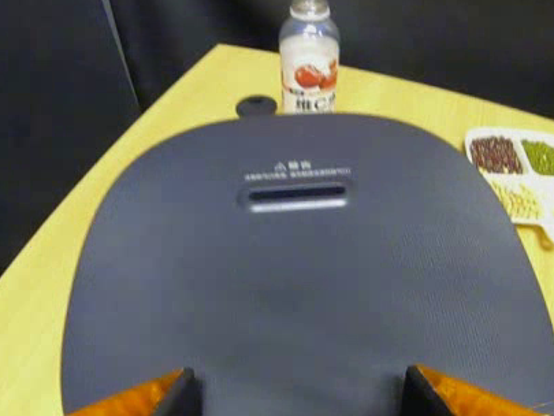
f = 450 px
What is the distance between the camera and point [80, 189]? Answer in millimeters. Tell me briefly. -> Measured from the camera, point [80, 189] is 434 millimeters away.
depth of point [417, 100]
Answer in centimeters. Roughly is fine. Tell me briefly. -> The z-distance from the camera to point [417, 100] is 53 centimeters.
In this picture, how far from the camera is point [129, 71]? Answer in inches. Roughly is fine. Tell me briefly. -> Along the camera's viewing axis, point [129, 71] is 35 inches out.
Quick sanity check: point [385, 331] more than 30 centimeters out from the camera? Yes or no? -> No
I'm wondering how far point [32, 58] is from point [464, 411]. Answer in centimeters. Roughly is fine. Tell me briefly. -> The direct distance between point [464, 411] and point [32, 58] works out to 85 centimeters.
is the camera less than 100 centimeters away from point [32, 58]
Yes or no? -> Yes
